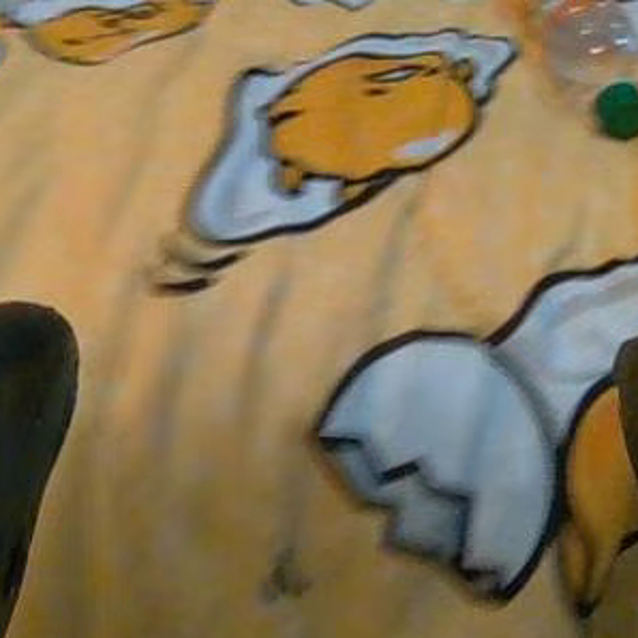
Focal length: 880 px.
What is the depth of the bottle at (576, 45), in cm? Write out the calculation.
True size ≈ 5.3 cm
Edge pixels: (544, 58), (629, 24)
Apparent size = √((629 − 544)² + (58 − 24)²) = 92 px
Distance from the camera = focal length × true size / apparent size = 880 × 5.3 / 92 = 50.7 cm
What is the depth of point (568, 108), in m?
0.494
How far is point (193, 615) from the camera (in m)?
0.346
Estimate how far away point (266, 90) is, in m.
0.488
